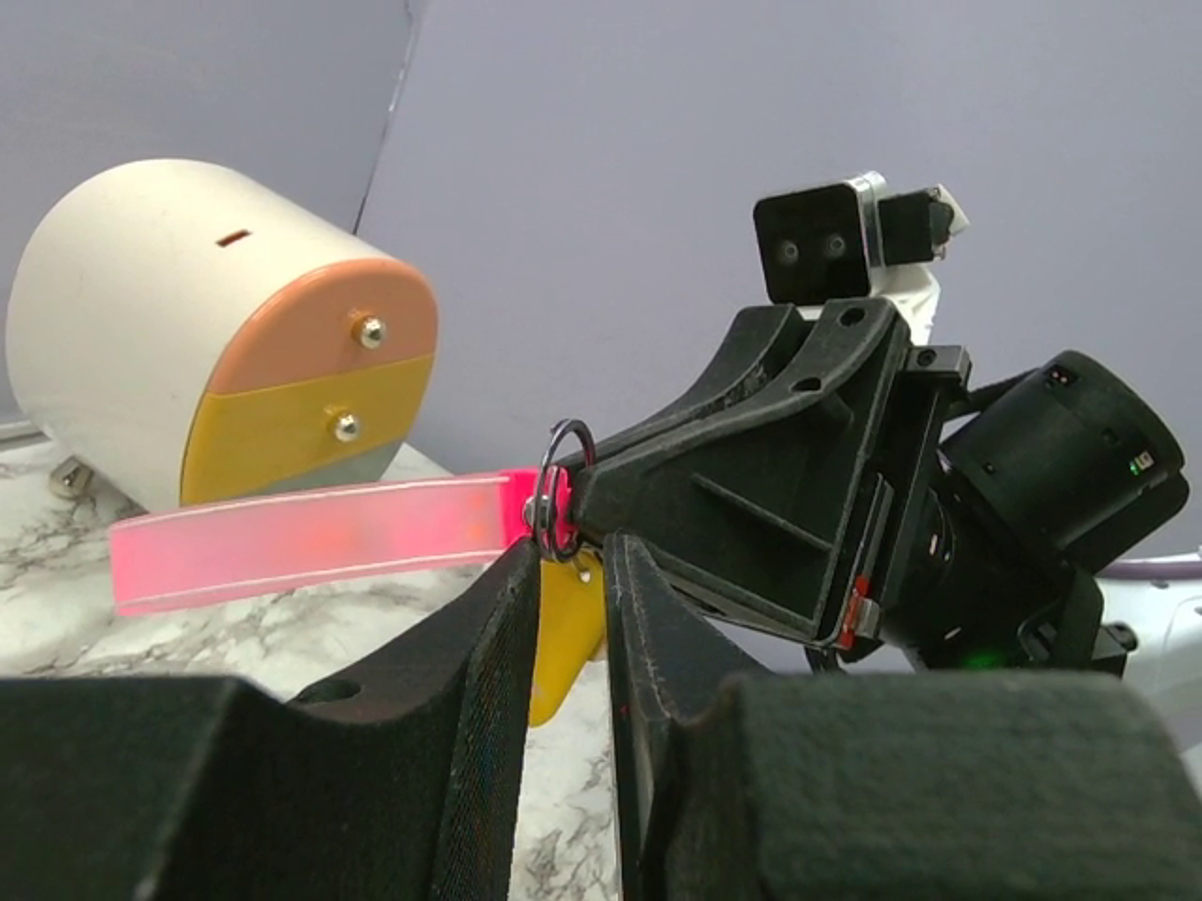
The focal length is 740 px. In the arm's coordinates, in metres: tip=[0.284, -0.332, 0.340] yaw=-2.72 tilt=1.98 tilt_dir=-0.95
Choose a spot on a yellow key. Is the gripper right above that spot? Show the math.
Yellow key: pixel (562, 635)
Going straight down, the gripper lands at: (562, 571)
Offset right in the picture ≈ 0.006 m
Offset up in the picture ≈ 0.002 m
Picture right, in the arm's axes = (cos(yaw), sin(yaw)) = (cos(-2.72), sin(-2.72)) = (-0.912, -0.409)
Picture up, in the arm's axes = (-sin(yaw), cos(yaw)) = (0.409, -0.912)
Move = offset right · picture right + offset up · picture up = 0.006 · (-0.912, -0.409) + 0.002 · (0.409, -0.912) = (-0.005, -0.004) m
Target = tip + move = (0.284, -0.332) + (-0.005, -0.004) = (0.279, -0.336) m
Distance to move = √((-0.005)² + (-0.004)²) = 0.006 m
Lined up (within 0.02 m)? 0.006 < 0.02, so yes
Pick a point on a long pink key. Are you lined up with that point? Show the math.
Long pink key: pixel (310, 543)
Going straight down, the gripper lands at: (562, 571)
Offset right in the picture ≈ -0.047 m
Offset up in the picture ≈ -0.011 m, ignoring height (the point only appears above the landing spot because of the viewpoint)
Picture right, in the arm's axes = (cos(yaw), sin(yaw)) = (cos(-2.72), sin(-2.72)) = (-0.912, -0.409)
Picture up, in the arm's axes = (-sin(yaw), cos(yaw)) = (0.409, -0.912)
Move = offset right · picture right + offset up · picture up = -0.047 · (-0.912, -0.409) + (-0.011) · (0.409, -0.912) = (0.038, 0.029) m
Target = tip + move = (0.284, -0.332) + (0.038, 0.029) = (0.322, -0.303) m
Distance to move = √(0.038² + 0.029²) = 0.048 m
Lined up (within 0.02 m)? 0.048 ≥ 0.02, so no
